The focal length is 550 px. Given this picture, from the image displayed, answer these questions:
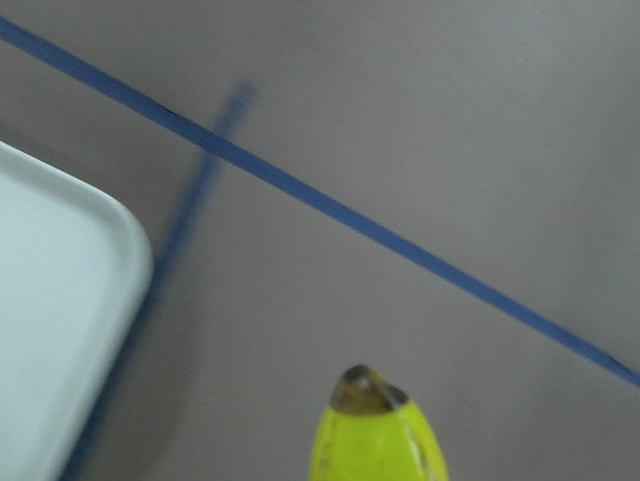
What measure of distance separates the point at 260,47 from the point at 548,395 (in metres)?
0.29

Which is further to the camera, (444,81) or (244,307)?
(444,81)

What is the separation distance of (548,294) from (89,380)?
28.7cm

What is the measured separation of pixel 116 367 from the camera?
0.28 meters

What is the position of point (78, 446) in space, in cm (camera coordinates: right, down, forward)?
(-12.1, 10.3, 27.6)

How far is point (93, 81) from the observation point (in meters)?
0.28

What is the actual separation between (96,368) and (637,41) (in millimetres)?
419

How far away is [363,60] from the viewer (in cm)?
32.5

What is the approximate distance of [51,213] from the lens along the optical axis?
0.889 feet

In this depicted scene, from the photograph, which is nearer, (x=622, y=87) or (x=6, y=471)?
(x=6, y=471)

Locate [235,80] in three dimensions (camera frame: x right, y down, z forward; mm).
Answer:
(-46, -87, 302)

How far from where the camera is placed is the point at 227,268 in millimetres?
300

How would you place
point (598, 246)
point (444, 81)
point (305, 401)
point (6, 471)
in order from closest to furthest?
point (6, 471)
point (305, 401)
point (444, 81)
point (598, 246)

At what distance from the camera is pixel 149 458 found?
0.29m

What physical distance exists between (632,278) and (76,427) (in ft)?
1.22

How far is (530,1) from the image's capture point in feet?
1.19

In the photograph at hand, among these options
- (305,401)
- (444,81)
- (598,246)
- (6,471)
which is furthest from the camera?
(598,246)

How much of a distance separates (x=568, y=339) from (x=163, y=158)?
0.946ft

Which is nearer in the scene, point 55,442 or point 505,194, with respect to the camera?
point 55,442

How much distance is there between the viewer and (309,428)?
31.2cm

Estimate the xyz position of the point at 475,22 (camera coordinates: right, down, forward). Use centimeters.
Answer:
(10.0, -14.0, 35.0)

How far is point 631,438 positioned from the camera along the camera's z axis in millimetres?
387

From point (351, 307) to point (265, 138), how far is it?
0.11 m
